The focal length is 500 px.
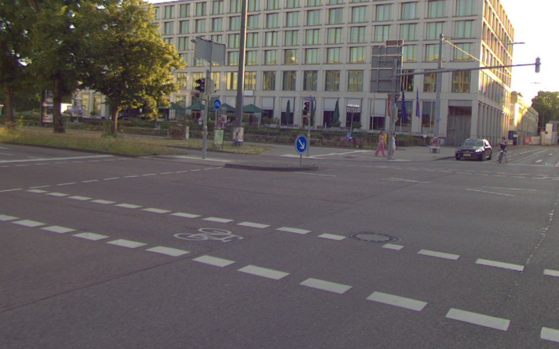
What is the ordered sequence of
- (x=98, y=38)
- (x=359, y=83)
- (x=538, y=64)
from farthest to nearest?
(x=359, y=83) > (x=98, y=38) > (x=538, y=64)

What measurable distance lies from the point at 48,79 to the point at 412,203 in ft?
118

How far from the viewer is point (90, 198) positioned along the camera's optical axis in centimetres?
980

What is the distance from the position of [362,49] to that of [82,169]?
62.9 m

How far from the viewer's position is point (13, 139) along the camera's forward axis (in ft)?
80.3

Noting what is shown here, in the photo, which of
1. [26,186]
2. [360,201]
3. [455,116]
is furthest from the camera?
[455,116]

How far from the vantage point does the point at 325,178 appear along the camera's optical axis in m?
14.7

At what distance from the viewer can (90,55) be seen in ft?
114

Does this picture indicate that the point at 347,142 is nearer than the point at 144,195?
No

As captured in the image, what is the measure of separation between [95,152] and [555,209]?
56.6 feet

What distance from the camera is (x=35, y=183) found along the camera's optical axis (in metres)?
11.8

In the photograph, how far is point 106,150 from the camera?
68.7 feet

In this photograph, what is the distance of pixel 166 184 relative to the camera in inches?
480

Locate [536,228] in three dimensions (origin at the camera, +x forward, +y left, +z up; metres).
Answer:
(8.07, -4.13, -0.82)

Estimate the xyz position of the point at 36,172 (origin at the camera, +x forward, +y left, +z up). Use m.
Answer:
(13.82, 6.69, 0.06)

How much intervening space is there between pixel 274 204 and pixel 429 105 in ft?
206

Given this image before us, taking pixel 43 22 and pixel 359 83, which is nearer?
pixel 43 22

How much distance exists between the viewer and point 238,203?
31.7 ft

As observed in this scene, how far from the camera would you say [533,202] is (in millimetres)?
11126

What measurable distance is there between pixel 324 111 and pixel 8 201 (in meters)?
68.5

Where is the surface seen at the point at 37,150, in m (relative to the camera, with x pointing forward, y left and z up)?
(20.95, 10.13, 0.96)

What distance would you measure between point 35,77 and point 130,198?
3663cm

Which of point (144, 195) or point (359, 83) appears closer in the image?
point (144, 195)
